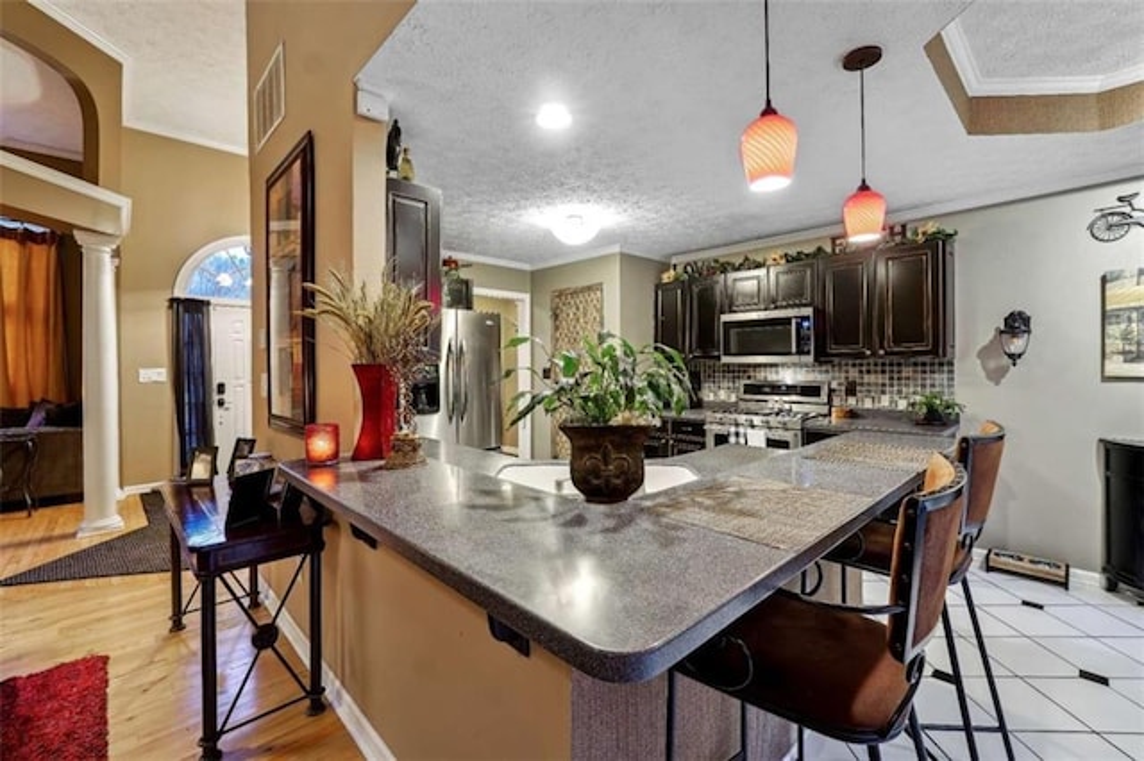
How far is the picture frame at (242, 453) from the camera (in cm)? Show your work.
Opposite edges: (242, 437), (230, 481)
True span ≈ 23.8 cm
Span in pixels = √((242 - 230)² + (481 - 437)²) = 46 px
Focal length ≈ 520 px
Distance from the camera = focal length × true span / span in pixels = 520 × 23.8 / 46 = 269.0 cm
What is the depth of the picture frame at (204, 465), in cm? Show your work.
Opposite edges: (202, 446), (202, 483)
True span ≈ 18.2 cm
Span in pixels = 483 - 446 = 37 px
Distance from the camera = focal length × true span / span in pixels = 520 × 18.2 / 37 = 255.8 cm
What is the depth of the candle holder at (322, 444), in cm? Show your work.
Opposite edges: (322, 422), (322, 465)
True span ≈ 15.2 cm
Span in pixels = 465 - 422 = 43 px
Distance from the camera = focal length × true span / span in pixels = 520 × 15.2 / 43 = 183.8 cm
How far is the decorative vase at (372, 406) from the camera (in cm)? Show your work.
Opposite edges: (374, 363), (374, 460)
True span ≈ 35.2 cm
Span in pixels = 460 - 363 = 97 px
Distance from the camera = focal length × true span / span in pixels = 520 × 35.2 / 97 = 188.7 cm
